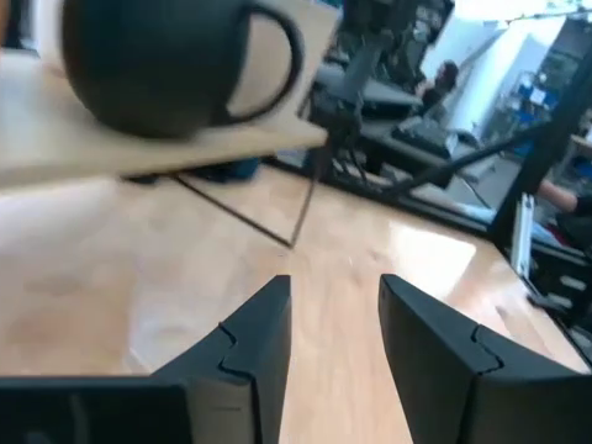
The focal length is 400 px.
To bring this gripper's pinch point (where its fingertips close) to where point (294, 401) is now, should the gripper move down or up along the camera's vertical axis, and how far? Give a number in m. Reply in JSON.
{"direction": "down", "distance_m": 0.111}

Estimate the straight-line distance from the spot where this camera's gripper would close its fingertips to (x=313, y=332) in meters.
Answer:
0.27

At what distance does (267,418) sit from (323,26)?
12.26 inches

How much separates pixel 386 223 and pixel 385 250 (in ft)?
0.37

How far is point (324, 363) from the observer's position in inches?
13.21

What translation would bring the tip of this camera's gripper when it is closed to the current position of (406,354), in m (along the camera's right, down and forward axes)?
(0.012, 0.008, -0.024)

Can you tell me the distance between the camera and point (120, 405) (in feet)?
0.12

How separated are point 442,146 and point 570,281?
449mm

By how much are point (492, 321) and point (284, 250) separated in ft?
0.90

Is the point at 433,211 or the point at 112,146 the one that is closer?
the point at 112,146

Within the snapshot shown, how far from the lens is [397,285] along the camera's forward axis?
0.10 meters

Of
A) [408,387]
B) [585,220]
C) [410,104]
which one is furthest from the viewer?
[585,220]

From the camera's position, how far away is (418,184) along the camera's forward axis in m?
0.77

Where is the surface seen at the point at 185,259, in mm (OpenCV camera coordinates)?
(-112, 38, 407)

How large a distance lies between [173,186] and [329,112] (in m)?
0.29

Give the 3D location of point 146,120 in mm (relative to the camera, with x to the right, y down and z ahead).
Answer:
(-84, -57, 226)

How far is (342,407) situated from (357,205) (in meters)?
0.46

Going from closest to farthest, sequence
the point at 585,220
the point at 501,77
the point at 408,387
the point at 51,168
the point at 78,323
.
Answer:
the point at 408,387 → the point at 51,168 → the point at 78,323 → the point at 585,220 → the point at 501,77

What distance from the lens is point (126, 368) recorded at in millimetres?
273

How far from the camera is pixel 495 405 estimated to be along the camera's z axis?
54mm

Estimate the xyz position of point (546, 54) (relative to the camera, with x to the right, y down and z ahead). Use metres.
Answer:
(2.460, -1.638, 3.878)

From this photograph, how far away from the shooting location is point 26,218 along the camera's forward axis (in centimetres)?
38.6

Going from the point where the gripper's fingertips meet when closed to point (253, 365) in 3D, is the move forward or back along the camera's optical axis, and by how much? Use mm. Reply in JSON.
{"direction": "back", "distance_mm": 48}

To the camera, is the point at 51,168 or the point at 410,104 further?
the point at 410,104

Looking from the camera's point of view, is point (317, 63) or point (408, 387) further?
point (317, 63)

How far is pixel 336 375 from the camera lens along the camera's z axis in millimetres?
326

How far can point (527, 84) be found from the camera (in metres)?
4.00
